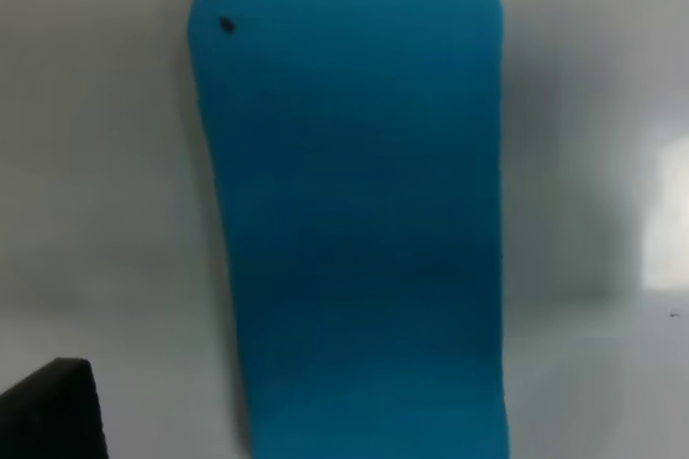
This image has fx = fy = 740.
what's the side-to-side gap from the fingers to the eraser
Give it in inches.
Left: 0.4 inches
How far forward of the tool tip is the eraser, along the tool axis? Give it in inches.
About 0.8 inches
